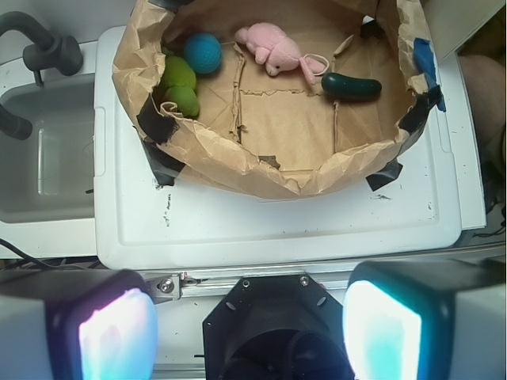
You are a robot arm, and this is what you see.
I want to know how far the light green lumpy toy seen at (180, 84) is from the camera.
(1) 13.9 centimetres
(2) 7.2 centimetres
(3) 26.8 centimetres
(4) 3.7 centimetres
3
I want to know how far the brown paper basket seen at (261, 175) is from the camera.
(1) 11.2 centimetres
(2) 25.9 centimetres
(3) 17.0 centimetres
3
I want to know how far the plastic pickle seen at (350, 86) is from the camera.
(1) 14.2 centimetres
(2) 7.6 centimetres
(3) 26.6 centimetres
3
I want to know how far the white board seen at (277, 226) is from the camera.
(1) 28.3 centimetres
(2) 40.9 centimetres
1
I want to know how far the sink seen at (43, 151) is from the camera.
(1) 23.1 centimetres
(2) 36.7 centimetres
2
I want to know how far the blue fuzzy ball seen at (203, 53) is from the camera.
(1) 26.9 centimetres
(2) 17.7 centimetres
1
